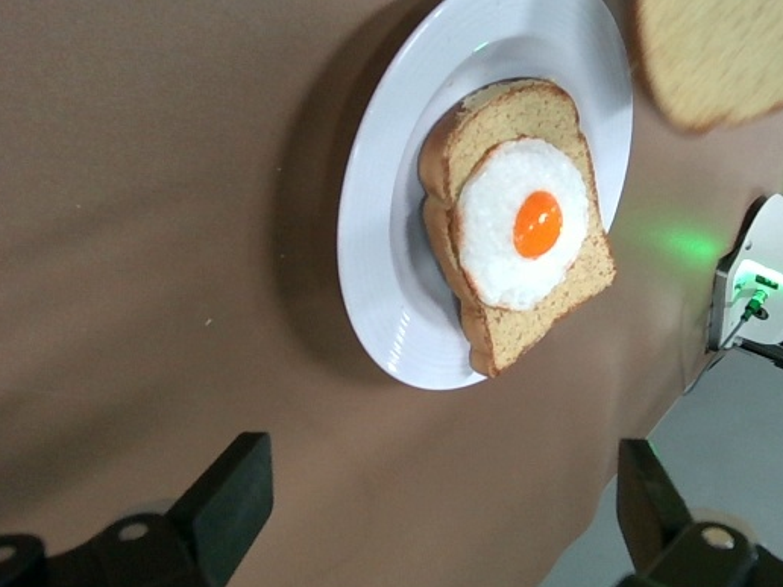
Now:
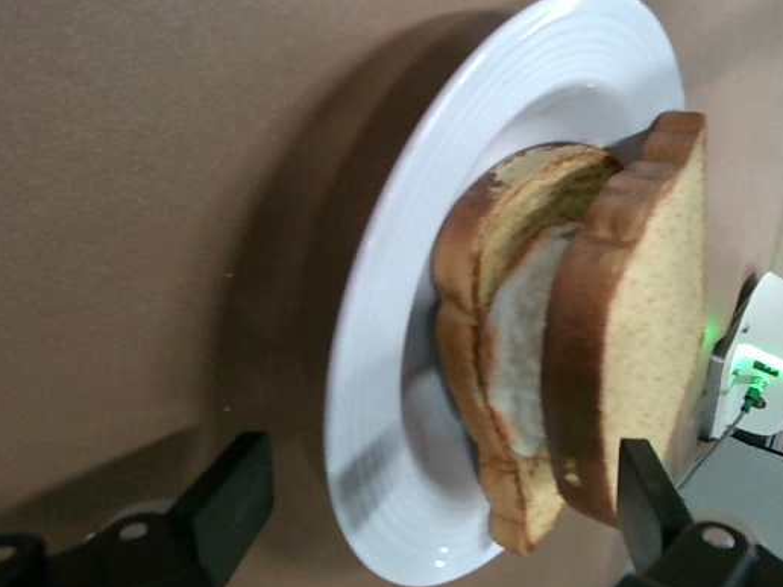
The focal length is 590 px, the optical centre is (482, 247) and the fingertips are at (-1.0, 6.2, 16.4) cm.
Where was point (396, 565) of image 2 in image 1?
[400, 368]
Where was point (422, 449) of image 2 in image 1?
[413, 292]
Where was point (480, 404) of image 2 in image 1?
[455, 266]
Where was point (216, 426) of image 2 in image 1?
[275, 268]
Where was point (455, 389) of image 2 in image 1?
[439, 256]
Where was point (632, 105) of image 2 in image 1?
[573, 53]
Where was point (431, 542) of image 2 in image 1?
[425, 359]
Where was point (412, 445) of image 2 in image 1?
[405, 287]
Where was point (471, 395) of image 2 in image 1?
[448, 259]
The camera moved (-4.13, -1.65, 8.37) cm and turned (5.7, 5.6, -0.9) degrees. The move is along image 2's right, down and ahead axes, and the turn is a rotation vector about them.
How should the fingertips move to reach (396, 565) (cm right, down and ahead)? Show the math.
Same point in image 1: (400, 368)
Lens distortion: small
With the camera's turn undone = (400, 368) rotated by (-5.7, -5.6, 0.9) degrees = (335, 432)
Parallax in y = 432 - 565 = -133 px
Pixels from centre = 432 - 247 = 185 px
Depth = (focal length * move down - pixels from centre * move ahead) / parallax = (590 * (-1.65) - 185 * 8.37) / (-133) = (-973.5 - 1548.45) / (-133) = -2521.95 / (-133) = 19.0 cm
Right of the camera = (x - centre x) * depth / focal length = (396 - 482) * 19.0 / 590 = -2.8 cm
Down from the camera = (y - centre y) * depth / focal length = (565 - 247) * 19.0 / 590 = 10.2 cm
Offset = (right, down, depth) - fingertips = (-2.8, 10.2, 19.0) - (-1.0, 6.2, 16.4) = (-1.8, 4.0, 2.6) cm
Would the fingertips close on that exact spot? no
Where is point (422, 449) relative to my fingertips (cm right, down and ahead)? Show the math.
Same point in image 1: (413, 292)
Lens distortion: small
With the camera's turn undone = (413, 292) rotated by (-5.7, -5.6, 0.9) degrees = (351, 351)
Parallax in y = 351 - 449 = -98 px
Pixels from centre = 351 - 247 = 104 px
Depth = (focal length * move down - pixels from centre * move ahead) / parallax = (590 * (-1.65) - 104 * 8.37) / (-98) = (-973.5 - 870.48) / (-98) = -1843.98 / (-98) = 18.8 cm
Right of the camera = (x - centre x) * depth / focal length = (422 - 482) * 18.8 / 590 = -1.9 cm
Down from the camera = (y - centre y) * depth / focal length = (449 - 247) * 18.8 / 590 = 6.4 cm
Offset = (right, down, depth) - fingertips = (-1.9, 6.4, 18.8) - (-1.0, 6.2, 16.4) = (-0.9, 0.2, 2.4) cm
Would the fingertips close on that exact spot? no
